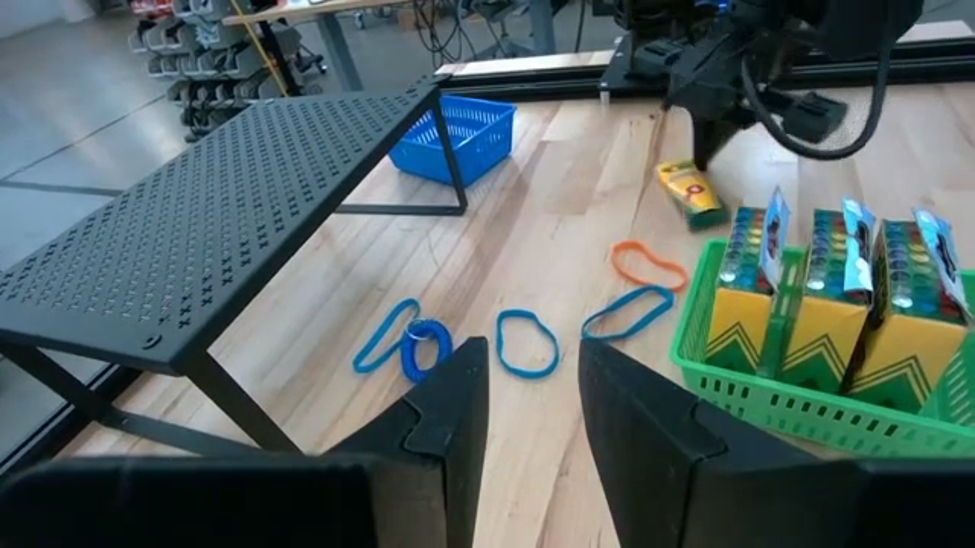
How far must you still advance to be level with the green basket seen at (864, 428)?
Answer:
10.4 cm ahead.
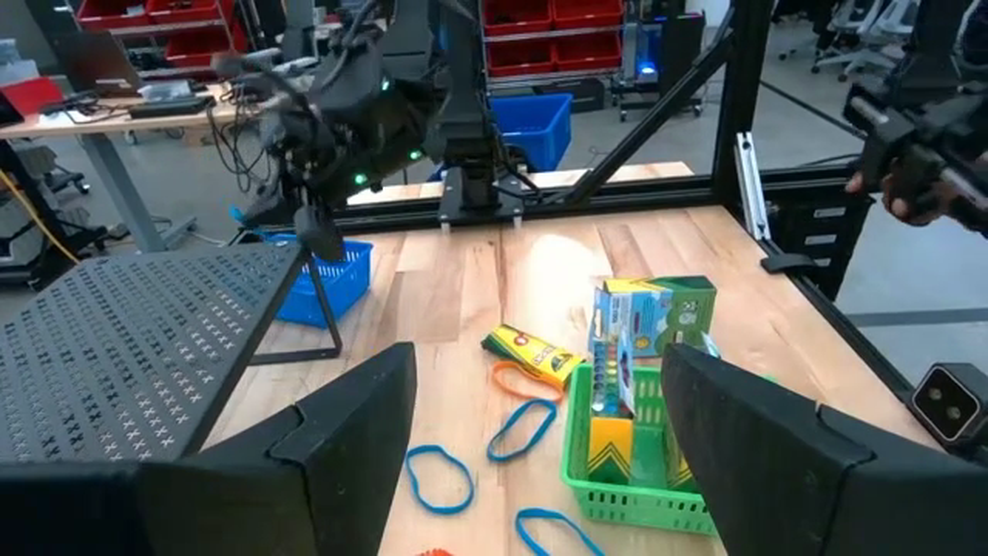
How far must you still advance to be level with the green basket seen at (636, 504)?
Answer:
16.0 cm ahead.
